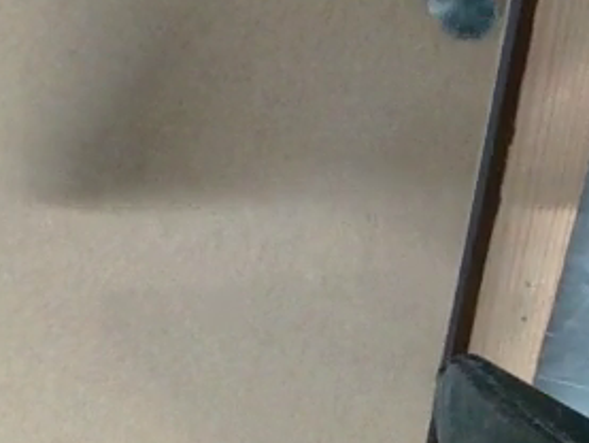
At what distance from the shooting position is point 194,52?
0.633 ft

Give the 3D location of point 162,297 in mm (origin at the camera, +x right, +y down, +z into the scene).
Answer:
(-33, 19, 230)

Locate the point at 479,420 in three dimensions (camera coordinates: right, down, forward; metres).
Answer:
(0.025, 0.027, 0.126)

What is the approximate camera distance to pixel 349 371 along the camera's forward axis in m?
0.229

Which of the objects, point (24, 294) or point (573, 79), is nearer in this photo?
point (573, 79)

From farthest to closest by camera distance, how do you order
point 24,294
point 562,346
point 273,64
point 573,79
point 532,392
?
point 24,294
point 562,346
point 273,64
point 573,79
point 532,392

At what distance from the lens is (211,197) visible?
0.693ft

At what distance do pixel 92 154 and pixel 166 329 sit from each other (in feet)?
0.168

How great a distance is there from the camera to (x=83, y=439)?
261 millimetres

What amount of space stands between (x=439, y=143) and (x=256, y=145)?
0.128 ft

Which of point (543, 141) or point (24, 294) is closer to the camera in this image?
point (543, 141)

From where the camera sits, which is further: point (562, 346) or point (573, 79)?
point (562, 346)

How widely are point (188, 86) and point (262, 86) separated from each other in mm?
16

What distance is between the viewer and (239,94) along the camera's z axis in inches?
7.73

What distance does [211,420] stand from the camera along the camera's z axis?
0.817 feet

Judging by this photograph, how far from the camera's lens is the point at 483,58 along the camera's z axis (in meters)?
0.180

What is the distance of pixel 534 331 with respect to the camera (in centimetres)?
20.6

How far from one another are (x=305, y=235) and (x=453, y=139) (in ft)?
0.136

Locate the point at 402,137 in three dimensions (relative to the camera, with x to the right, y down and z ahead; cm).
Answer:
(2.2, -1.7, 19.3)

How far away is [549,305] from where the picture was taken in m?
0.200

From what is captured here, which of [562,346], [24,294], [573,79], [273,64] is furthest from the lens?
[24,294]

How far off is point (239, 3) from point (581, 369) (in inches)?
4.46

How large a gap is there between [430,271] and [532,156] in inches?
1.53
